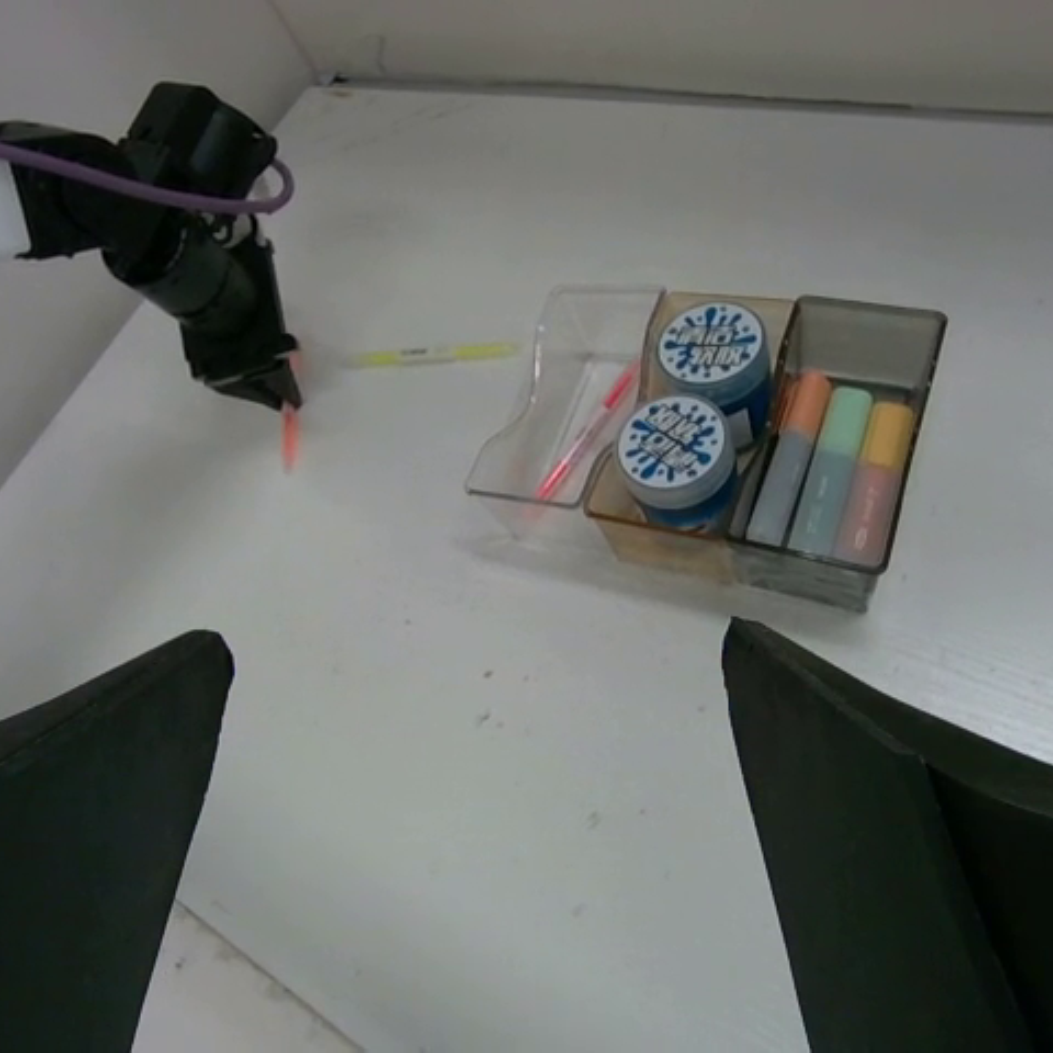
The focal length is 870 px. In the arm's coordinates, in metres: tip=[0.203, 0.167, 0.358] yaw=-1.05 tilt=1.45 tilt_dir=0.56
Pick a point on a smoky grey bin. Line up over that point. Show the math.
Smoky grey bin: at (874, 312)
Spot straight below the gripper: (735, 926)
Error right in the image: about 0.129 m
Error up in the image: about 0.294 m
Image right, in the arm's axes = (cos(yaw), sin(yaw)) = (cos(-1.05), sin(-1.05)) = (0.498, -0.867)
Image up, in the arm's axes = (-sin(yaw), cos(yaw)) = (0.867, 0.498)
Move = error right * image right + error up * image up = 0.129 * (0.498, -0.867) + 0.294 * (0.867, 0.498) = (0.319, 0.035) m
Target = tip + move = (0.203, 0.167) + (0.319, 0.035) = (0.522, 0.202) m
Distance to move = sqrt(0.319^2 + 0.035^2) = 0.321 m
Lined up to begin with (within 0.02 m)? 0.321 >= 0.02, so no
